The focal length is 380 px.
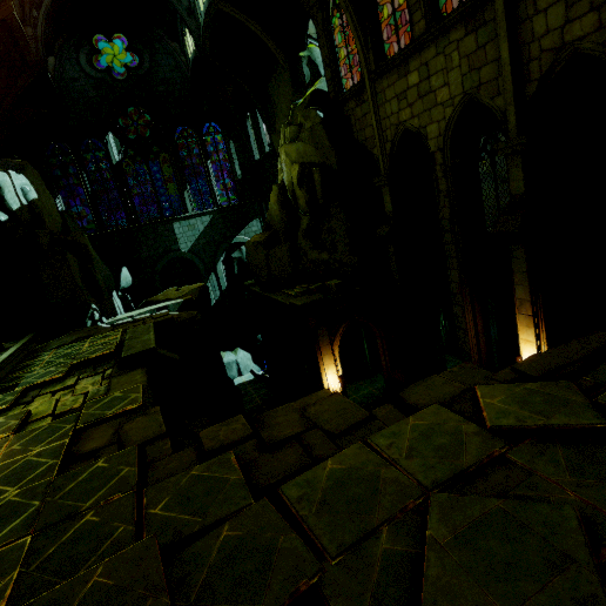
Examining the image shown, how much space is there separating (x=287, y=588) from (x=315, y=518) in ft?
2.23

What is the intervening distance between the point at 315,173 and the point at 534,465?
1498 centimetres

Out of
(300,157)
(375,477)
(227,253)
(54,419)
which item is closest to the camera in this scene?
(375,477)

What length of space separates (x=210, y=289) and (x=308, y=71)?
58.8 ft

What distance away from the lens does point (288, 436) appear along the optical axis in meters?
5.16

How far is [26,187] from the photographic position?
53.0ft

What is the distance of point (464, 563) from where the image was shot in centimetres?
288

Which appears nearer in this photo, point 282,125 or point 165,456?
point 165,456

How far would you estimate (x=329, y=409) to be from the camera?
18.5 ft

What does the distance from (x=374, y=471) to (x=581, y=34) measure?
1011cm

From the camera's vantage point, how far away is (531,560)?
2.80 meters

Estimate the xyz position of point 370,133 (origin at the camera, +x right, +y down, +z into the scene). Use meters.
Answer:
(2.83, -7.20, 15.51)

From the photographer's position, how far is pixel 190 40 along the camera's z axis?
24.5m

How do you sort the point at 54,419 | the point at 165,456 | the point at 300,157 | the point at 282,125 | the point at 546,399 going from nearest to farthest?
1. the point at 546,399
2. the point at 165,456
3. the point at 54,419
4. the point at 300,157
5. the point at 282,125

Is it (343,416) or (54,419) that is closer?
(343,416)

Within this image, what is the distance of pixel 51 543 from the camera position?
4113 millimetres

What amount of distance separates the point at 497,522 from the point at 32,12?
28.3 metres

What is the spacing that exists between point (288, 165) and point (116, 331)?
34.1 feet

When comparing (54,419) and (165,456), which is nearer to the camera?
(165,456)

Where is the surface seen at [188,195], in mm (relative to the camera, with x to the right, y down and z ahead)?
(-9014, -8517, 28933)

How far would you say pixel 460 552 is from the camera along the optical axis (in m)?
2.97

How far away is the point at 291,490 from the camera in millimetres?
4118

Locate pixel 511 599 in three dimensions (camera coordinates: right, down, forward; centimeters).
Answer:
(136, 193, 259)
